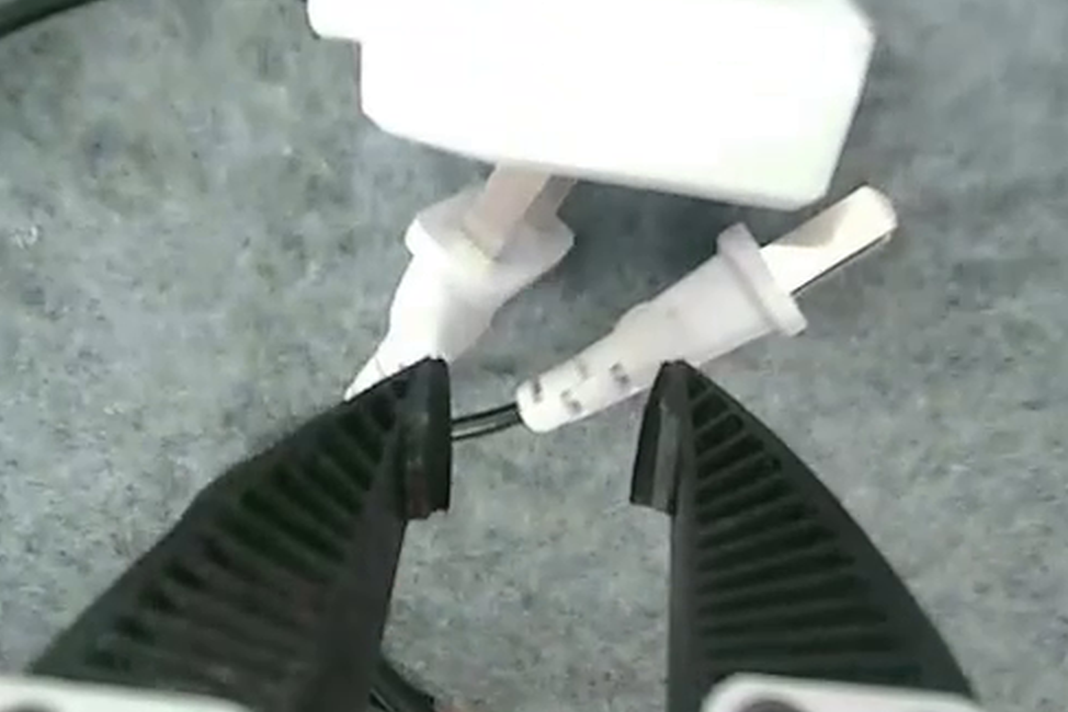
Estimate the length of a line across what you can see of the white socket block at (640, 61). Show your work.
Real size ≈ 5.8 cm
Endpoints: (307, 8), (859, 96)
Size in the image = √((859 - 307)² + (96 - 8)²) = 559 px
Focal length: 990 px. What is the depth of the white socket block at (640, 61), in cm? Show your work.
Distance from the camera = focal length · real size / size in the image = 990 · 5.8 / 559 = 10.3 cm
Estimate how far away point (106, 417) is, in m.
0.153
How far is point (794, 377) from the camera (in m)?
0.146
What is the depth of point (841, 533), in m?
0.098
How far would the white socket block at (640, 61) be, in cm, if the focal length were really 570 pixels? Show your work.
Distance from the camera = focal length · real size / size in the image = 570 · 5.8 / 559 = 5.9 cm
